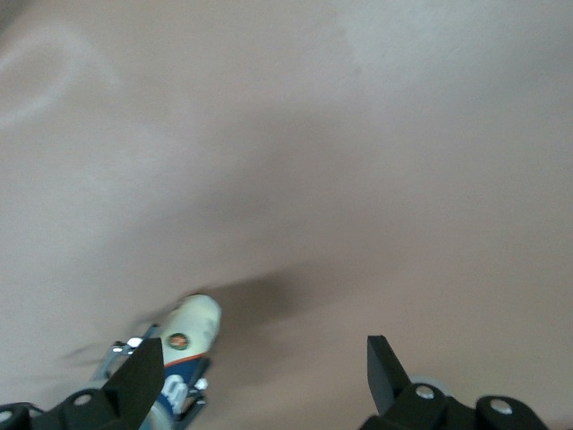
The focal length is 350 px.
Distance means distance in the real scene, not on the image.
direct distance pixel [64, 109]–pixel [50, 403]: 564 millimeters.
farther target (pixel [50, 403], pixel [486, 159]): Pixel [50, 403].
depth reading for pixel [253, 283]: 530 millimeters.
distance between pixel [392, 184] and pixel [86, 73]: 422 millimeters.
